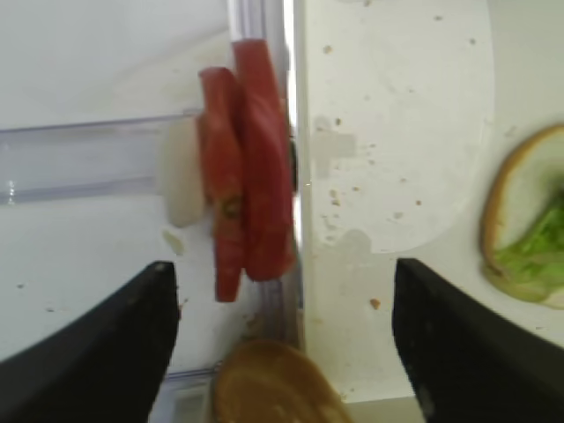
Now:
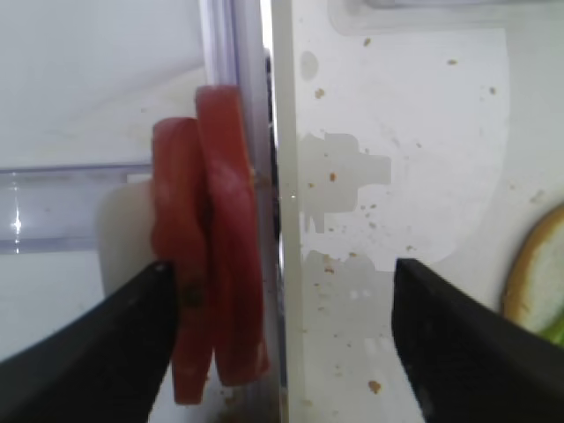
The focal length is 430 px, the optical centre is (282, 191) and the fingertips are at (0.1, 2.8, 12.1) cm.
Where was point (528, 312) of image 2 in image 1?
[503, 227]
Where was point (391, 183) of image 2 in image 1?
[388, 125]
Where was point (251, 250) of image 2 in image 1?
[282, 161]
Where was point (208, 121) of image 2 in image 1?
[246, 64]
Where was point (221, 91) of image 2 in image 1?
[254, 42]
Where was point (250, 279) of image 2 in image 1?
[281, 187]
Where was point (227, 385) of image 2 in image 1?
[259, 281]
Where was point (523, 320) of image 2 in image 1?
[500, 234]
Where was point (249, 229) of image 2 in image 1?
[279, 146]
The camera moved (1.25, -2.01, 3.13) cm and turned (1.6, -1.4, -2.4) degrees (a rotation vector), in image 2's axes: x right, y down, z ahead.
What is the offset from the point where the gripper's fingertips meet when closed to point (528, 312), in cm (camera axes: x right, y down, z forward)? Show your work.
Match in image 1: (503, 227)
Lens distortion: small
Without the rotation = (503, 227) rotated by (-1.6, 1.4, 2.4) degrees = (515, 249)
Parallax in y = 249 - 312 = -63 px
Pixels from centre = 249 - 191 = 58 px
Depth = (focal length · move down - pixels from centre · move ahead) / parallax = (430 · (-2.01) - 58 · 3.13) / (-63) = (-864.3 - 181.54) / (-63) = -1045.84 / (-63) = 16.6 cm
Right of the camera ≈ 9.3 cm
Down from the camera ≈ 4.6 cm
Offset = (right, down, depth) - fingertips = (9.3, 4.6, 16.6) - (0.1, 2.8, 12.1) = (9.2, 1.8, 4.5) cm
Would closing now pinch that exact spot? no
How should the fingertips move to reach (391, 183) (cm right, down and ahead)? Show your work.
Match in image 1: (388, 125)
Lens distortion: small
Without the rotation = (388, 125) rotated by (-1.6, 1.4, 2.4) degrees = (401, 142)
Parallax in y = 142 - 183 = -41 px
Pixels from centre = 142 - 191 = -49 px
Depth = (focal length · move down - pixels from centre · move ahead) / parallax = (430 · (-2.01) - (-49) · 3.13) / (-41) = (-864.3 - (-153.37)) / (-41) = -710.93 / (-41) = 17.3 cm
Right of the camera = (x - centre x) · depth / focal length = (391 - 282) · 17.3 / 430 = 4.4 cm
Down from the camera = (y - centre y) · depth / focal length = (183 - 191) · 17.3 / 430 = -0.3 cm
Offset = (right, down, depth) - fingertips = (4.4, -0.3, 17.3) - (0.1, 2.8, 12.1) = (4.3, -3.1, 5.2) cm
Would closing now pinch that exact spot? no
